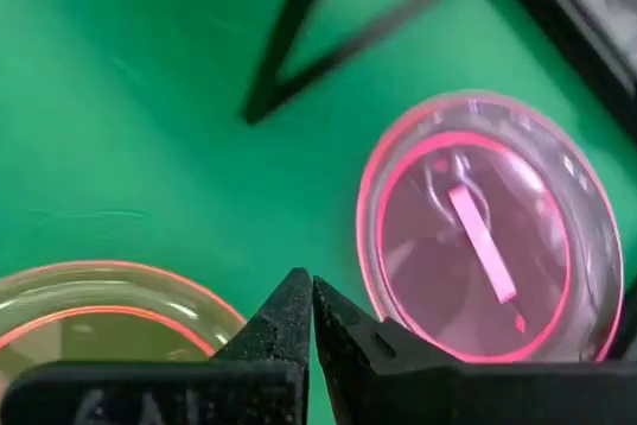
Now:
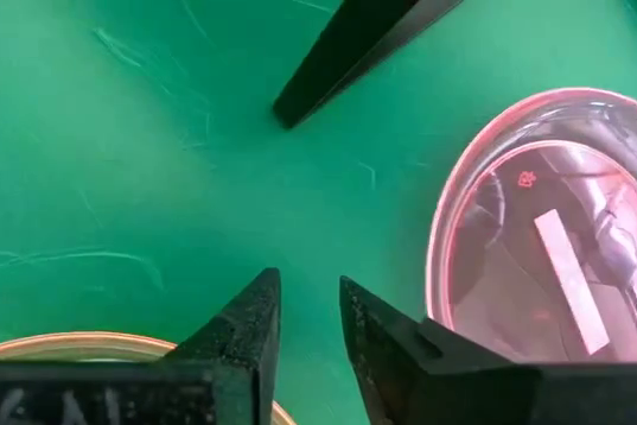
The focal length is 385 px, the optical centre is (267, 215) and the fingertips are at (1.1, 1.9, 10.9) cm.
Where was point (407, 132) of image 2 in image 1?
[347, 130]
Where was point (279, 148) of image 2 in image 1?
[246, 141]
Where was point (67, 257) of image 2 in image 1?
[91, 214]
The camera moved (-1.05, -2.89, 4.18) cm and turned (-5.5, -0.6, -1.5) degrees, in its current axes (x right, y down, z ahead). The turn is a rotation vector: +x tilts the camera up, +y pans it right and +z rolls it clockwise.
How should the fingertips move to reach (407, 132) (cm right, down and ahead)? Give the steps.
Same point in image 1: (347, 130)
Lens distortion: small
Corrected for the turn = (347, 130) rotated by (5.5, 0.6, 1.5) degrees = (356, 92)
Shift in x = 356 - 407 = -51 px
Pixels from centre = 356 - 267 = 89 px
Depth = (focal length * move right - pixels from centre * move ahead) / shift = (385 * (-1.05) - 89 * 4.18) / (-51) = (-404.25 - 372.02) / (-51) = -776.27 / (-51) = 15.2 cm
Right of the camera = (x - centre x) * depth / focal length = (407 - 267) * 15.2 / 385 = 5.5 cm
Down from the camera = (y - centre y) * depth / focal length = (132 - 215) * 15.2 / 385 = -3.3 cm
Offset = (right, down, depth) - fingertips = (5.5, -3.3, 15.2) - (1.1, 1.9, 10.9) = (4.4, -5.2, 4.3) cm
If I closed now, would that point be between the fingertips? no
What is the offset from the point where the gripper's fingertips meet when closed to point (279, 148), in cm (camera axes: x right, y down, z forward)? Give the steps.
Same point in image 1: (246, 141)
Lens distortion: small
Corrected for the turn = (246, 141) rotated by (5.5, 0.6, 1.5) degrees = (252, 101)
Shift in y = 101 - 148 = -47 px
Pixels from centre = 101 - 215 = -114 px
Depth = (focal length * move down - pixels from centre * move ahead) / shift = (385 * (-2.89) - (-114) * 4.18) / (-47) = (-1112.65 - (-476.52)) / (-47) = -636.13 / (-47) = 13.5 cm
Right of the camera = (x - centre x) * depth / focal length = (279 - 267) * 13.5 / 385 = 0.4 cm
Down from the camera = (y - centre y) * depth / focal length = (148 - 215) * 13.5 / 385 = -2.3 cm
Offset = (right, down, depth) - fingertips = (0.4, -2.3, 13.5) - (1.1, 1.9, 10.9) = (-0.7, -4.2, 2.6) cm
If I closed now, would that point be between the fingertips? no
